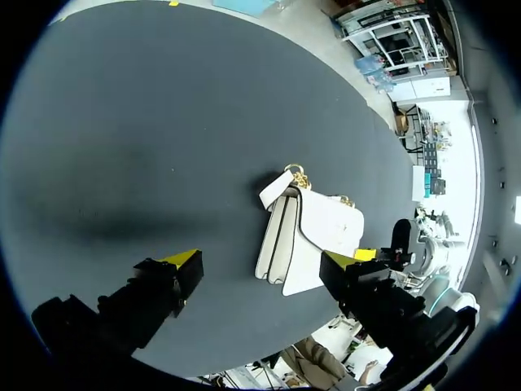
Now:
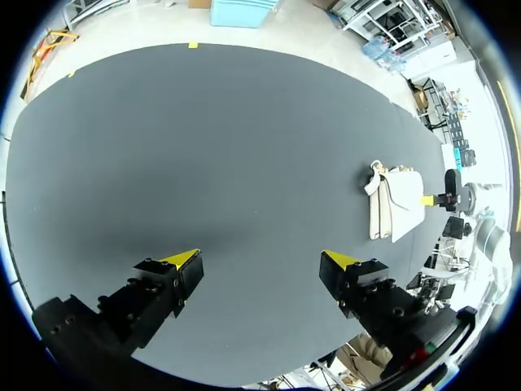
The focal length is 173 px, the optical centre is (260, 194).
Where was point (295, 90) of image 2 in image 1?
[261, 60]
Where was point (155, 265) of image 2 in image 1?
on the gripper
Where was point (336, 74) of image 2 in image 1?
[314, 60]
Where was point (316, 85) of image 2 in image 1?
[287, 63]
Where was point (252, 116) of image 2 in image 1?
[204, 73]
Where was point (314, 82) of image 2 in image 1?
[286, 59]
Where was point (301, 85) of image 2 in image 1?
[270, 58]
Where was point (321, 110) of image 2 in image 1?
[286, 85]
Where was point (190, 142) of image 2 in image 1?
[133, 87]
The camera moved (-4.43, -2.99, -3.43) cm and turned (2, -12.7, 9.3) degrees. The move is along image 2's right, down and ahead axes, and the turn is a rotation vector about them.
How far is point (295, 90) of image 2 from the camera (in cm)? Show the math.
Match in image 1: (261, 60)
Lens distortion: too large to triangulate
Depth ≈ 25.8 cm
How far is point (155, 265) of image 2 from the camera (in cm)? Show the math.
Match in image 1: it moves with the camera, so can't triangulate
Depth ≈ 7.1 cm
